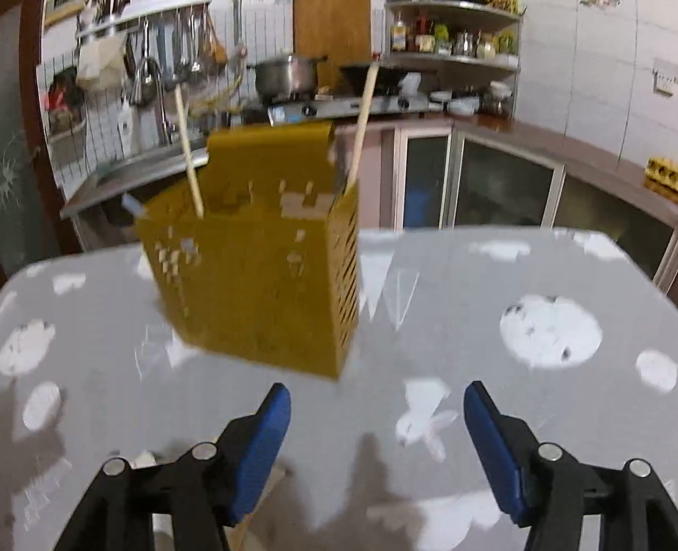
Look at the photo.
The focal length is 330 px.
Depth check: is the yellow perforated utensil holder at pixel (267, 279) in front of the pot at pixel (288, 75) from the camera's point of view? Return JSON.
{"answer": true}
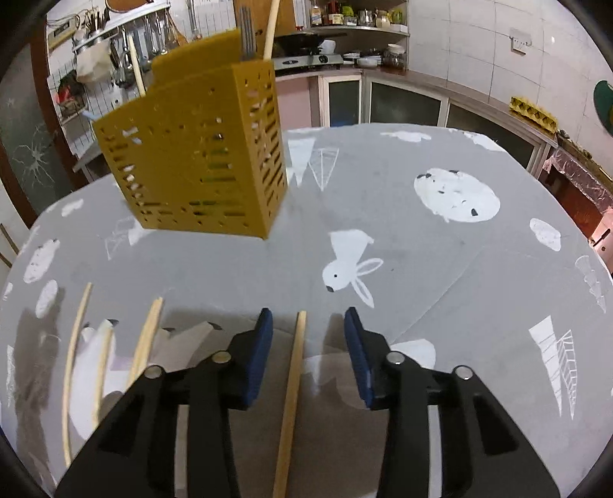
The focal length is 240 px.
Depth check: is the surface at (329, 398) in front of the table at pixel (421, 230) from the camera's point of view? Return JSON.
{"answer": true}
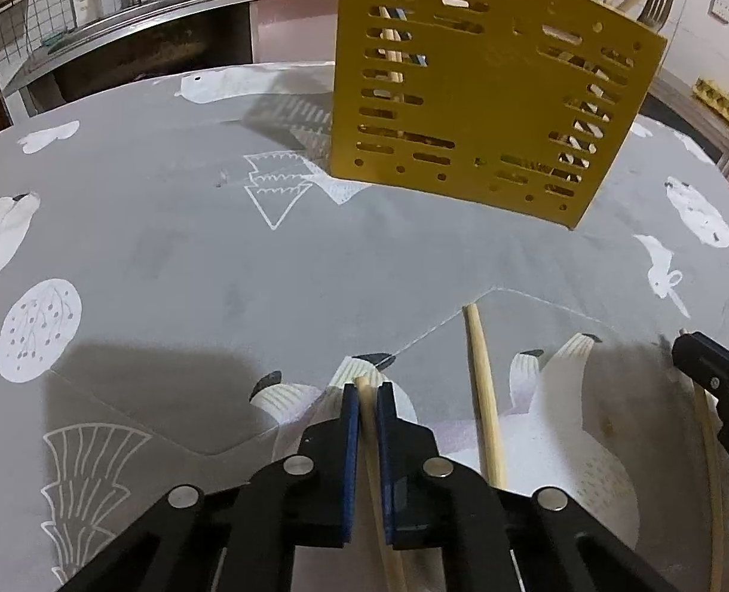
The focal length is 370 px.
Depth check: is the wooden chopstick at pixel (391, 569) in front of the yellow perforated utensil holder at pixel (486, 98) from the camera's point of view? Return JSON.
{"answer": true}
